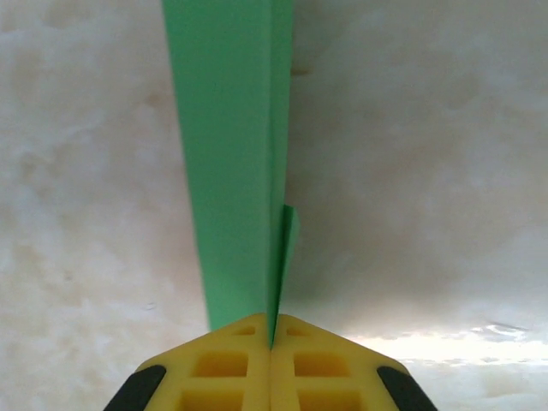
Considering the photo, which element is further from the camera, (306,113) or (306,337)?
(306,113)

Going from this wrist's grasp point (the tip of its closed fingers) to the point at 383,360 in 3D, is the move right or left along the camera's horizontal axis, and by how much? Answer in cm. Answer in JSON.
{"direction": "right", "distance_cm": 2.2}

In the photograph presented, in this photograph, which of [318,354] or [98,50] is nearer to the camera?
[318,354]

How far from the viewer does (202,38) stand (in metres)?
0.146

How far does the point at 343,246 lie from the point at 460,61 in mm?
77

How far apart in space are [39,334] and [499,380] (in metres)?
0.239

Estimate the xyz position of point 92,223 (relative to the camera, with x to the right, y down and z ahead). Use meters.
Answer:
(-0.095, 0.008, 0.180)

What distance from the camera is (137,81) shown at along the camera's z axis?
161mm

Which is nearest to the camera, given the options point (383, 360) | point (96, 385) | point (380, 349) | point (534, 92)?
point (383, 360)

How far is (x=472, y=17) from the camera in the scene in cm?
11.2

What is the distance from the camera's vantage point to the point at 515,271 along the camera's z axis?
0.114 m

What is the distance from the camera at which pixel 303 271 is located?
14.1 cm

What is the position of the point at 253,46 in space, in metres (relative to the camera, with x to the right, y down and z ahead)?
(-0.006, -0.066, 0.138)

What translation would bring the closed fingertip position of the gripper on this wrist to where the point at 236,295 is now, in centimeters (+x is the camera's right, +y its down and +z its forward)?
(-1.5, 0.5, 5.9)

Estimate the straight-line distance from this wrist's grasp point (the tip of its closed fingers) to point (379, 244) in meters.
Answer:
0.059

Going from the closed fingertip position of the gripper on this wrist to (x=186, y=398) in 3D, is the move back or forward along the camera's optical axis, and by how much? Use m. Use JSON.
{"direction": "back", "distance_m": 0.034}

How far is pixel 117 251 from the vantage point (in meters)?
0.175

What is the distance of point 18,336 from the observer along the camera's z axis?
21.1 centimetres

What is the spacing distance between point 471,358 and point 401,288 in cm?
3.4

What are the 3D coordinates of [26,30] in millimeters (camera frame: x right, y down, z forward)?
(-133, -98, 184)

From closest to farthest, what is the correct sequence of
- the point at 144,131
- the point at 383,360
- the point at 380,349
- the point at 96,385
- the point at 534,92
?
the point at 383,360, the point at 534,92, the point at 380,349, the point at 144,131, the point at 96,385

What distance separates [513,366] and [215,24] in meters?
0.175

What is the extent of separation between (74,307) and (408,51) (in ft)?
0.688

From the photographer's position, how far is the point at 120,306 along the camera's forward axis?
178 mm

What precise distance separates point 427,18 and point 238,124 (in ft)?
0.262

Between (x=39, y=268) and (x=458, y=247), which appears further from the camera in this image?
(x=39, y=268)

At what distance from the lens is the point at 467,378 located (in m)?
0.122
